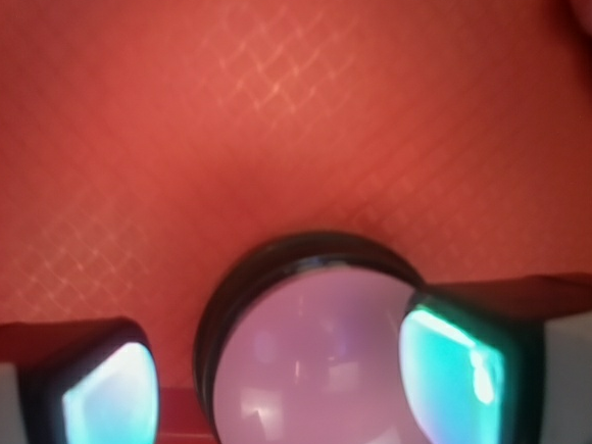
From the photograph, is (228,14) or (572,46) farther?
(572,46)

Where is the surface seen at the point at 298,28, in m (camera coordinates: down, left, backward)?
(-0.060, -0.001, -0.102)

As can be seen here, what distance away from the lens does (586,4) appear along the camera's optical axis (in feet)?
0.339

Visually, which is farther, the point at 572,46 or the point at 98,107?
the point at 572,46

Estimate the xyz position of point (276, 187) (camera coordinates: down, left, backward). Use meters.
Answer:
(-0.012, 0.007, -0.112)

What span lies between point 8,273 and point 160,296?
0.052 meters

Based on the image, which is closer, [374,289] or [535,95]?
[374,289]

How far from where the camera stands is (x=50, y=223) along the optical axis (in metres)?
0.103

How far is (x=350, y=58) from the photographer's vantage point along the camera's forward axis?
106 mm

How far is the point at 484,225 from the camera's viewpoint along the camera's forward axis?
129 mm

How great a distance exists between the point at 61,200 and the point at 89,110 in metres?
0.030

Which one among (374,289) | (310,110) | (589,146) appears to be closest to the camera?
(374,289)

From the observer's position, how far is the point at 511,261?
13.5cm

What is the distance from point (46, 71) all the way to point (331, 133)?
9.0cm

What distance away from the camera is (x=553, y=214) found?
0.437ft

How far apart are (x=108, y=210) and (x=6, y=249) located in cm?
3.8

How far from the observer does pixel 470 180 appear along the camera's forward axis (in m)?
0.123

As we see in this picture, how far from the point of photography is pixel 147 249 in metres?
0.110

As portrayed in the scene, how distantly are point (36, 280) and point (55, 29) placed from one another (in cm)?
8.1

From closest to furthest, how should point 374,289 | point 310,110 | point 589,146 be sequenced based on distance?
1. point 374,289
2. point 310,110
3. point 589,146

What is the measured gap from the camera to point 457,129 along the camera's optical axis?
0.387 feet

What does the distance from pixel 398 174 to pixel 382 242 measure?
0.082 feet

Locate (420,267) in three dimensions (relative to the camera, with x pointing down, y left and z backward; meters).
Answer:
(0.017, -0.047, -0.128)
